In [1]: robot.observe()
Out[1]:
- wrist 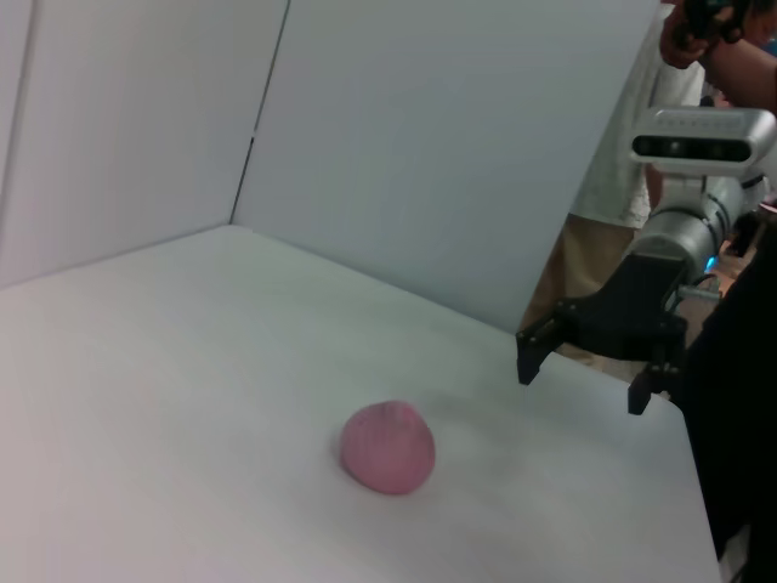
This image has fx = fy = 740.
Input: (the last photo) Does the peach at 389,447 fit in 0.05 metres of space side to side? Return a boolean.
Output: False
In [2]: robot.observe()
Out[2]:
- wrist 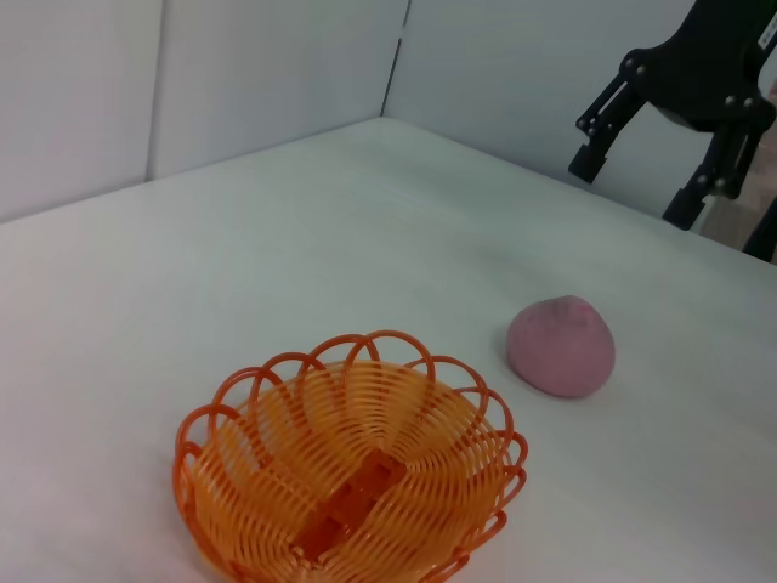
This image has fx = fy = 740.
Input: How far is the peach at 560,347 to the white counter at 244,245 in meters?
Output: Approx. 0.223 metres.
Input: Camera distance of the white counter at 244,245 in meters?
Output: Approx. 0.507 metres.
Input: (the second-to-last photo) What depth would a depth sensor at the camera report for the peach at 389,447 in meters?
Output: Approx. 0.473 metres.
